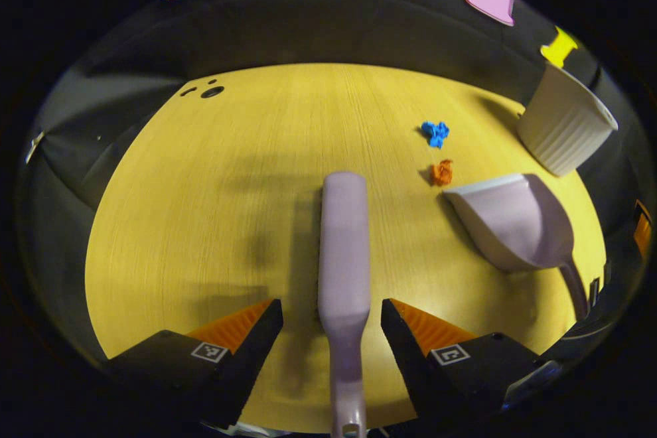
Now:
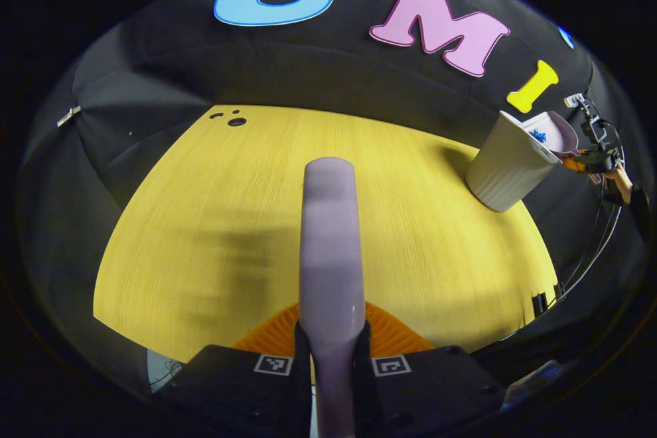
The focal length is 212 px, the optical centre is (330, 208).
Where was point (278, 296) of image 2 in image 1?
hidden
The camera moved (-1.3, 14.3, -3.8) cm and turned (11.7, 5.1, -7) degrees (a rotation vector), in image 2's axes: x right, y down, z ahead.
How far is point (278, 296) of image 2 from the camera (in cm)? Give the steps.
In image 1: hidden, so can't triangulate
Depth by eye: about 24.4 cm
